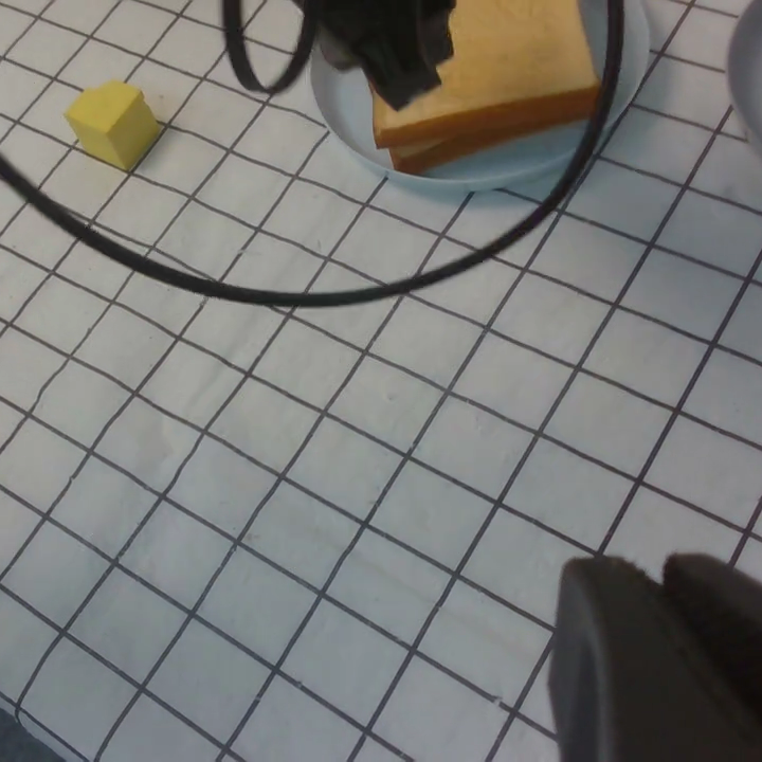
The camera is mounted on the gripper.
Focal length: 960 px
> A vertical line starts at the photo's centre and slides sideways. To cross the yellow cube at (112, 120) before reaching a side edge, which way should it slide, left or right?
left
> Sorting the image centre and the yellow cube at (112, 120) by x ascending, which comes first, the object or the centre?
the object
